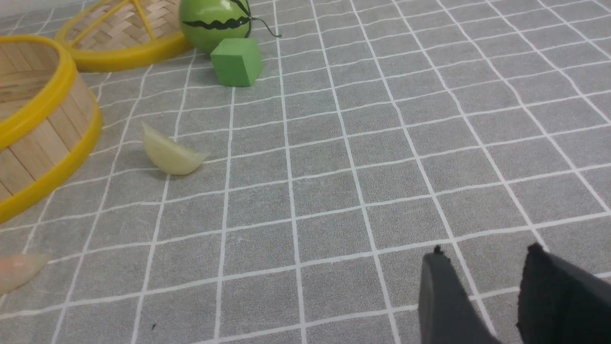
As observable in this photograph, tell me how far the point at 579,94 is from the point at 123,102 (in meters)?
0.427

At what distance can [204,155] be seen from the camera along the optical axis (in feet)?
1.211

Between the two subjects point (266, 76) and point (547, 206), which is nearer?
point (547, 206)

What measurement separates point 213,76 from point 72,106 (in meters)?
0.145

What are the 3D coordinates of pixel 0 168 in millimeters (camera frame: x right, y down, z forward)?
(-230, -8, 318)

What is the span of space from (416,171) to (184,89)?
26.5cm

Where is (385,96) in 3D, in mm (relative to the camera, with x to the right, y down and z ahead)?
(66, -77, 399)

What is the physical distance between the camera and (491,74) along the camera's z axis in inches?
15.73

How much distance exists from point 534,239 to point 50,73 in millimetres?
450

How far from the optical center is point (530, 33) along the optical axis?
44.0 cm

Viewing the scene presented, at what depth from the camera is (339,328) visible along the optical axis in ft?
0.808

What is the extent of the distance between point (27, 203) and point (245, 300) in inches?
8.37

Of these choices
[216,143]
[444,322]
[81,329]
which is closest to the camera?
[444,322]

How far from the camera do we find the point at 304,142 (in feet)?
1.207

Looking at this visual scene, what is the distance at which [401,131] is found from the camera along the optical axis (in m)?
0.361

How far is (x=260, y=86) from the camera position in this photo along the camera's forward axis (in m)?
0.440

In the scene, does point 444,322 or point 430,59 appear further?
point 430,59

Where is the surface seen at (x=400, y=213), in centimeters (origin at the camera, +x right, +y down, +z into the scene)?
(5.9, 2.3, 30.0)

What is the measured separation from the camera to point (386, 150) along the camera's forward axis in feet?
1.138

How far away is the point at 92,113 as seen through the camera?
1.320 ft

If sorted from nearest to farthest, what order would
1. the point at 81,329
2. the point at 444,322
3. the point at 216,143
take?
the point at 444,322
the point at 81,329
the point at 216,143

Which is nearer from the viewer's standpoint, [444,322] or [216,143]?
[444,322]

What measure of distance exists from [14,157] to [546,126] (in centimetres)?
40.5
